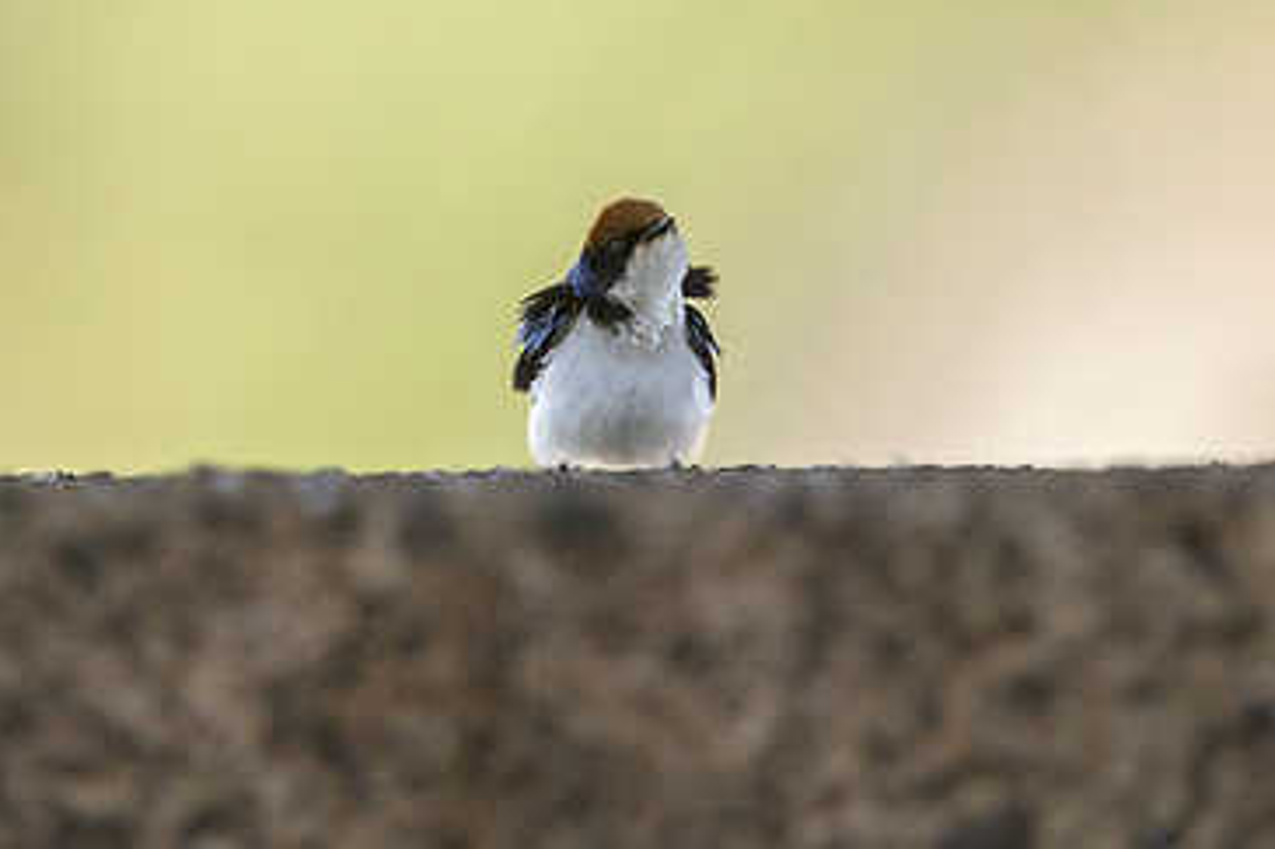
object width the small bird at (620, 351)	2.0 in
